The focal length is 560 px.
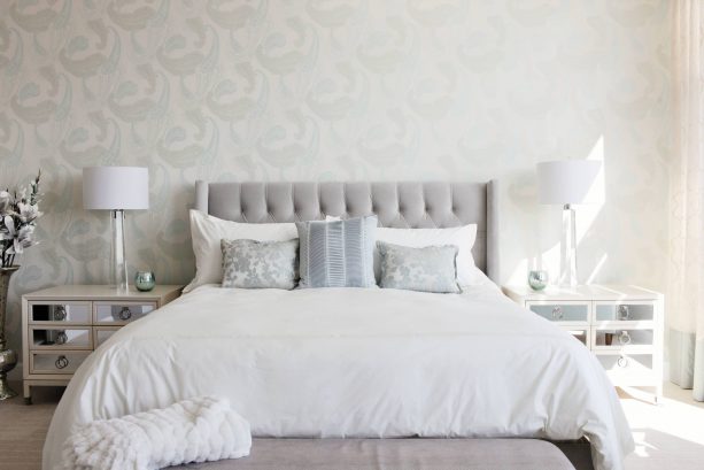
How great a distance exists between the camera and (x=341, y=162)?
12.7 feet

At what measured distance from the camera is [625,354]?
11.0ft

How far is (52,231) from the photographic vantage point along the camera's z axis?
3.92 m

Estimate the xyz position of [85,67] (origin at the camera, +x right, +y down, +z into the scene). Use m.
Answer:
(-1.85, -1.16, 3.88)

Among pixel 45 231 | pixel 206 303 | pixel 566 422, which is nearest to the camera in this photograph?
pixel 566 422

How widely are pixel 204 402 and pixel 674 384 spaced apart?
3220 mm

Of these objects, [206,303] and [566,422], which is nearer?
[566,422]

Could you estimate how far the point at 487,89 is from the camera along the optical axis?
12.5 feet

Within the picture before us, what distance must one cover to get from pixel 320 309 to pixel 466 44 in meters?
2.30

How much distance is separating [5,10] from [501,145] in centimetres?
355

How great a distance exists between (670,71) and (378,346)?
308 centimetres

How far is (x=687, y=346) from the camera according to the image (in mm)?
3574

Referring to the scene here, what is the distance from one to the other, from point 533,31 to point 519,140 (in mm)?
744

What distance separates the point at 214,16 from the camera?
384 centimetres

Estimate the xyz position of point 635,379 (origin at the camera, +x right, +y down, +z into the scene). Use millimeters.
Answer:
(1698, 866, 3340)

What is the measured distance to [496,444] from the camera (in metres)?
1.89

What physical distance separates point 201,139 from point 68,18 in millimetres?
1243

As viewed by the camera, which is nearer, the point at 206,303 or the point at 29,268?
the point at 206,303

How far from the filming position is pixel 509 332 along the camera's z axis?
2111 mm

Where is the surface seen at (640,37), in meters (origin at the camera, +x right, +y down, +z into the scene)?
(1.95, -1.34, 3.77)

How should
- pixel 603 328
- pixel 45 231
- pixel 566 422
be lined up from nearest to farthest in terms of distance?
pixel 566 422
pixel 603 328
pixel 45 231

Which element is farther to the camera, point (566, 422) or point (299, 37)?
point (299, 37)

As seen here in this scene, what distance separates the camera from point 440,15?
12.5ft
